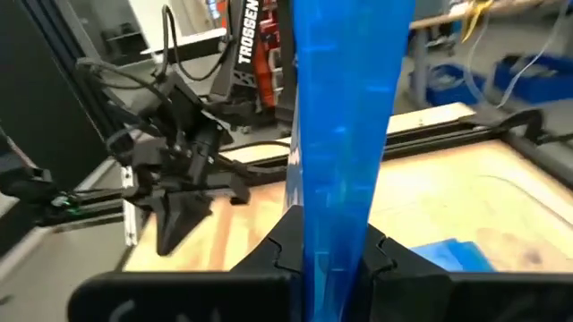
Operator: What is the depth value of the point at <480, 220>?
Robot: approx. 0.419 metres
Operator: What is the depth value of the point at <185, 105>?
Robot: approx. 0.384 metres
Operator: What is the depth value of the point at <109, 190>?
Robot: approx. 0.673 metres
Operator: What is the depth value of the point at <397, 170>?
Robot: approx. 0.551 metres
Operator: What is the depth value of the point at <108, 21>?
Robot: approx. 3.762 metres
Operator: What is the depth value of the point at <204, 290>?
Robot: approx. 0.035 metres
